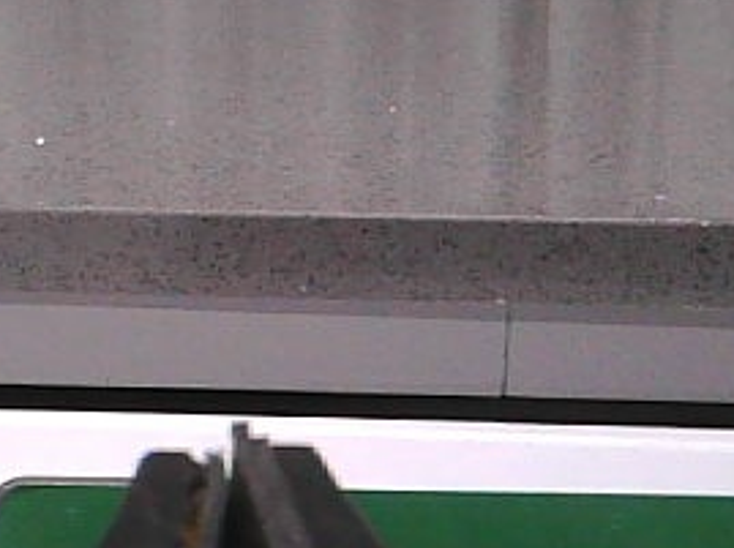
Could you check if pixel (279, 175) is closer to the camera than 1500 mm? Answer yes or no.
Yes.
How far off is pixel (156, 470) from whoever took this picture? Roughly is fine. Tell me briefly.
Estimated at 111 mm.
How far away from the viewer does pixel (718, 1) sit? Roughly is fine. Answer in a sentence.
Its depth is about 1132 mm.
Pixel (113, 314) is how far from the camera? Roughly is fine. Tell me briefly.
Close to 586 mm.
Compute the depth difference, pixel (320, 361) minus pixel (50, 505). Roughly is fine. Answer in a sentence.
The gap is 212 mm.
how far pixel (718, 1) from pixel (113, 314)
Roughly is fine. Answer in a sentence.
My estimate is 718 mm.
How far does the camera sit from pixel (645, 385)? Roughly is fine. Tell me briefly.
About 611 mm from the camera.
